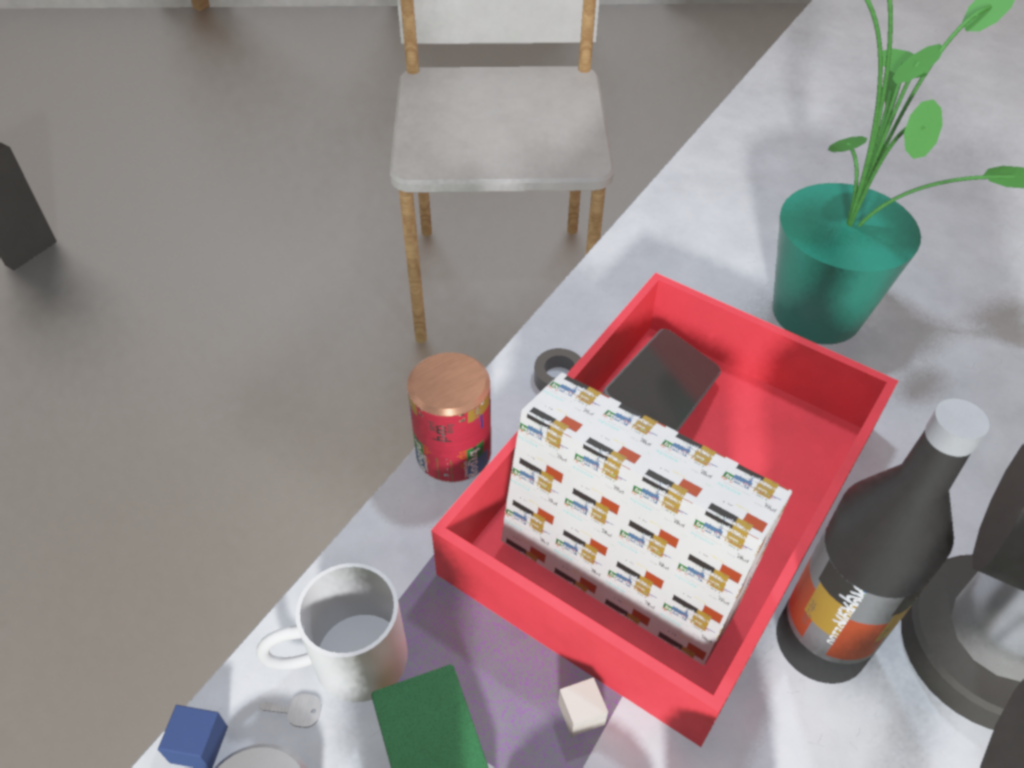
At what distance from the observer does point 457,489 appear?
2.765 feet

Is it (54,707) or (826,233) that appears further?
(54,707)

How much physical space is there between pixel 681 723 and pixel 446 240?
1.759 m

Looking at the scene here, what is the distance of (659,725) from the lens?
70.0 centimetres

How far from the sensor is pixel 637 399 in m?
0.818

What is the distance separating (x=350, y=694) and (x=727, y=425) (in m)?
0.443

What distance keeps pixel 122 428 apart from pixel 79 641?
1.580 ft

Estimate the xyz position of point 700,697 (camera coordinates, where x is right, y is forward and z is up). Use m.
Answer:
(0.136, 0.639, -0.226)

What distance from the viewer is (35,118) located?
2641 millimetres

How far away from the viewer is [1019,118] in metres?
1.254

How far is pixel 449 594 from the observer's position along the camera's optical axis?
2.532 ft

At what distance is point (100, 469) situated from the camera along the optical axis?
5.985ft

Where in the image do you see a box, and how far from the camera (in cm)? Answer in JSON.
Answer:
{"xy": [637, 514], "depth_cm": 67.2}

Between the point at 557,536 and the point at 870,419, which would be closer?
the point at 557,536

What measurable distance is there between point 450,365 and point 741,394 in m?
0.317

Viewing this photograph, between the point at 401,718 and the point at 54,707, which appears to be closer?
the point at 401,718

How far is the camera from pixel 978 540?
25.88 inches

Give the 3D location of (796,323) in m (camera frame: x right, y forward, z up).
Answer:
(0.307, 0.958, 0.065)

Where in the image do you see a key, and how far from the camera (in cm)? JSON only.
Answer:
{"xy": [298, 710], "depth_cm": 70.3}
